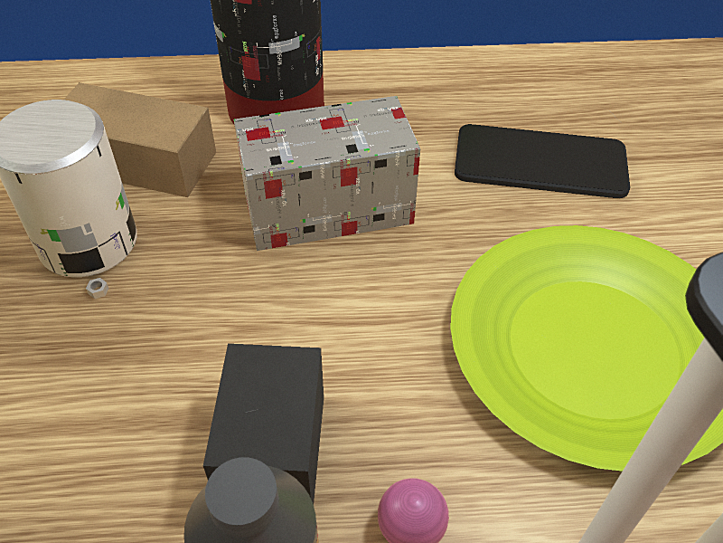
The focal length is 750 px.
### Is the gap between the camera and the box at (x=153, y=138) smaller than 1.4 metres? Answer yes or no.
yes

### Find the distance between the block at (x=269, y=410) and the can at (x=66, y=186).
~0.204 metres

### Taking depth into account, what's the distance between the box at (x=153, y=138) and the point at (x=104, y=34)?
Somewhere around 2.013 metres.

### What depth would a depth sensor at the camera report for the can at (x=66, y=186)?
Depth: 0.486 metres.

